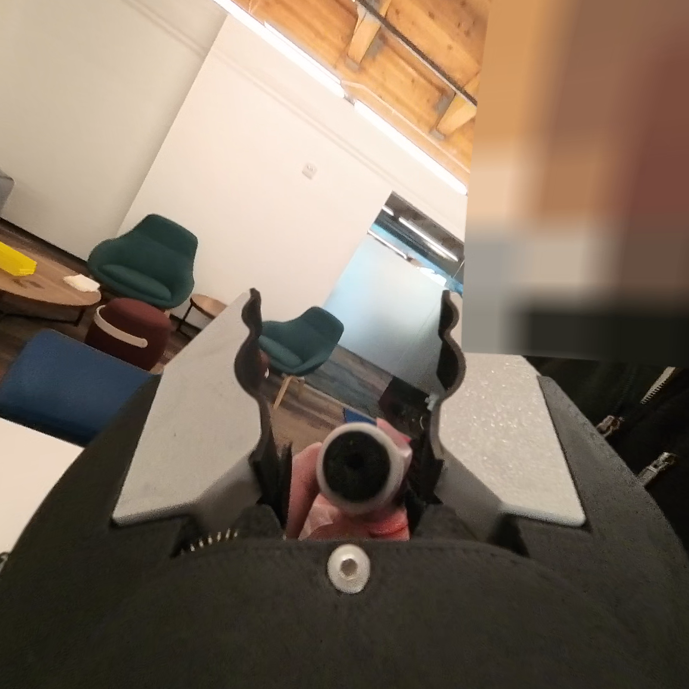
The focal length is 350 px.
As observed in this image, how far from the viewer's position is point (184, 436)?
0.246 ft

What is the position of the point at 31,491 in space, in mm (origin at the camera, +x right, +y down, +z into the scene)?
(-561, 260, 649)

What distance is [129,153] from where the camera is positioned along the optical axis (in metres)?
3.43

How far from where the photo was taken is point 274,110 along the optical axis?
3308 mm

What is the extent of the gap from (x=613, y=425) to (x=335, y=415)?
3695 millimetres

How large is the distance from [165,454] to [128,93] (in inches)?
179.26

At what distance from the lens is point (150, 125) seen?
11.097 feet

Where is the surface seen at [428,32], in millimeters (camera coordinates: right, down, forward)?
(717, -2658, 2802)

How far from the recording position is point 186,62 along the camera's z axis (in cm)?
327.1

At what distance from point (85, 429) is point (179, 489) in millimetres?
1032

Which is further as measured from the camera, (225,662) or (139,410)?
(139,410)

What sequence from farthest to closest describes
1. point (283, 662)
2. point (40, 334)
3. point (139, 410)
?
point (40, 334) → point (139, 410) → point (283, 662)

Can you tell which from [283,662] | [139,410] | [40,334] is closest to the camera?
[283,662]

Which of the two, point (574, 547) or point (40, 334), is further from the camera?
point (40, 334)

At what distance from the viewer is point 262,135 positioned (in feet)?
11.01

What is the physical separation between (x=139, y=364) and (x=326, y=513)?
2.46m

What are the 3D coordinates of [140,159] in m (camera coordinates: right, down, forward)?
(-2.058, -1.878, 3.458)

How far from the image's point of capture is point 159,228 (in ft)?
10.66

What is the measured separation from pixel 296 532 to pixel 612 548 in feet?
0.70

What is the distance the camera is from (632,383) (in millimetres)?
292

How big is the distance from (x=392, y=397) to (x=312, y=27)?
4274mm

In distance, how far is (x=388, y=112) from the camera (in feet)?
11.19

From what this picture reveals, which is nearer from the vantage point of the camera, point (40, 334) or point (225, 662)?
point (225, 662)
